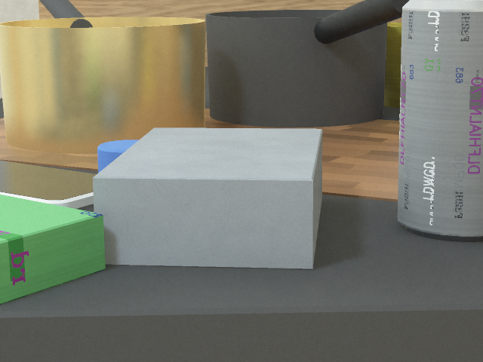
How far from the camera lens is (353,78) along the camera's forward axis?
0.89 meters

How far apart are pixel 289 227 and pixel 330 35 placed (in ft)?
1.30

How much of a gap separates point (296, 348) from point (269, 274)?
0.167ft

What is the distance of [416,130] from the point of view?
0.52 meters

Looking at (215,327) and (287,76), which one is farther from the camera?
(287,76)

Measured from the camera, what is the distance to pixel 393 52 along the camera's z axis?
99.1 centimetres

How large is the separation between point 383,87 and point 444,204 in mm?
434

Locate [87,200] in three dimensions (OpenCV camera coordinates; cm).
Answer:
(-9.2, 1.2, 59.9)

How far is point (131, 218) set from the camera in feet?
1.56

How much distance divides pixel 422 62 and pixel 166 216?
0.15 metres

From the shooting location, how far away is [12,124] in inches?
31.38

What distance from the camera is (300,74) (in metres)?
0.87

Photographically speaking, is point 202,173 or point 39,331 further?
point 202,173

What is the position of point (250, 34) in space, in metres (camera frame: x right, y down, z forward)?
(0.008, -0.127, 0.875)

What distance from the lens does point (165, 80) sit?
775 mm

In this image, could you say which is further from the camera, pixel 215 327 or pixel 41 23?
pixel 41 23

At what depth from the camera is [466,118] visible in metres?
0.50
